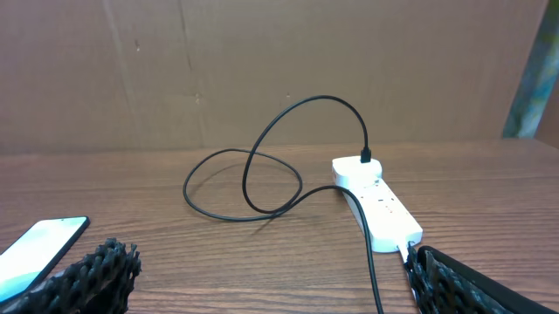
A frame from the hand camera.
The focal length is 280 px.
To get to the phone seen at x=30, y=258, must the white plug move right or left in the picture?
left
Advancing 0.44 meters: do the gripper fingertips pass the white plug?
yes
